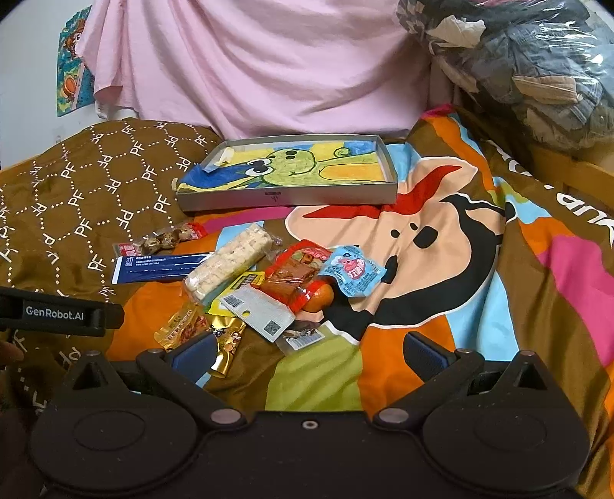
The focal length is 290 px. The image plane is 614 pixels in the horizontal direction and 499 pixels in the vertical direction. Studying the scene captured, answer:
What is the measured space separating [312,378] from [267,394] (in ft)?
0.125

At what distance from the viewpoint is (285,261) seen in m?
0.315

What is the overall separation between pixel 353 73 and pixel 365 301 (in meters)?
0.550

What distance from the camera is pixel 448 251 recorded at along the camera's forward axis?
28.8cm

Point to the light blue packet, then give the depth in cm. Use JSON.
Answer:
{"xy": [353, 271], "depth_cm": 31.7}

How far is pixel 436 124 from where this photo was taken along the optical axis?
19.55 inches

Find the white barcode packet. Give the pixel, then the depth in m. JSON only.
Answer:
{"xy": [259, 313], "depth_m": 0.258}

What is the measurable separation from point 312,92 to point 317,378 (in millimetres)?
602

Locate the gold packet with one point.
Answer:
(200,330)

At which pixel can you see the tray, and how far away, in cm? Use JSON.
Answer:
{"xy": [288, 198], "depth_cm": 41.6}

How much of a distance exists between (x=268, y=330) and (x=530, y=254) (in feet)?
0.876

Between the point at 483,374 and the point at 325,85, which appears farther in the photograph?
the point at 325,85

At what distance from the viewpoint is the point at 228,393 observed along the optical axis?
215 millimetres

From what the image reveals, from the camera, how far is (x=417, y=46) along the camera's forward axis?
0.533m

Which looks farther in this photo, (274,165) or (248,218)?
(274,165)

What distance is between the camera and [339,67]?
0.558 m

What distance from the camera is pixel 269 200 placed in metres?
0.421

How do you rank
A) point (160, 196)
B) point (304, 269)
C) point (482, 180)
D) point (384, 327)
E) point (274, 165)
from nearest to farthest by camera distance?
point (384, 327) → point (304, 269) → point (482, 180) → point (160, 196) → point (274, 165)

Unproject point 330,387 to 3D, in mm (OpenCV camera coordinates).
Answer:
(15, 93, 203)

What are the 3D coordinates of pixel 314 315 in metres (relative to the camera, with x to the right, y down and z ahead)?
(0.004, 0.052, 0.294)

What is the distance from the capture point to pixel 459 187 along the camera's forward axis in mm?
365
